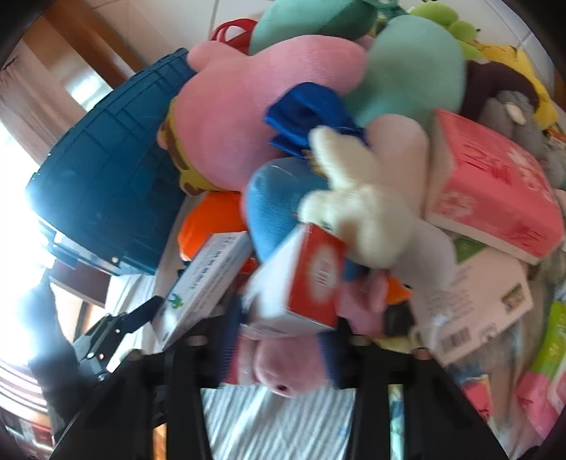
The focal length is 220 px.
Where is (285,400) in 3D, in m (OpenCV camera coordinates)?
(0.006, 0.160, 0.181)

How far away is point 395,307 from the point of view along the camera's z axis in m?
0.143

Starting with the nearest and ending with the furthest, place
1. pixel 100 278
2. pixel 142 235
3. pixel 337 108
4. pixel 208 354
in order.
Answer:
1. pixel 208 354
2. pixel 337 108
3. pixel 142 235
4. pixel 100 278

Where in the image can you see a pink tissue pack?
[495,191]

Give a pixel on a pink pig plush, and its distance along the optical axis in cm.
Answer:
(279, 368), 12.0 cm

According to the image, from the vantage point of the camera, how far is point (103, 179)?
0.238 m

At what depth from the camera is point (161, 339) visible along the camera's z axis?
0.480 ft

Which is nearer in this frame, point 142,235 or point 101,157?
point 101,157

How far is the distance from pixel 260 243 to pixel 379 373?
10.9cm

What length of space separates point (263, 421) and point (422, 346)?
0.584 ft

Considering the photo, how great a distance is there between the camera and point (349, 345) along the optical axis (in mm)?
76

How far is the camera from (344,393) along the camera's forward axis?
0.161m

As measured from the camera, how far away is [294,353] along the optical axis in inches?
4.83

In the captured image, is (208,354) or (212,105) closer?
(208,354)

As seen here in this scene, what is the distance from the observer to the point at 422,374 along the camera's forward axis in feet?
0.180

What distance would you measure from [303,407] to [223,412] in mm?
104

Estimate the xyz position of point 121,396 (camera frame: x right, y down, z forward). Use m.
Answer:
(-0.053, 0.052, 0.045)

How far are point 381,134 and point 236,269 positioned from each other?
149 mm

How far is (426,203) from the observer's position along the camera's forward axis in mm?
113
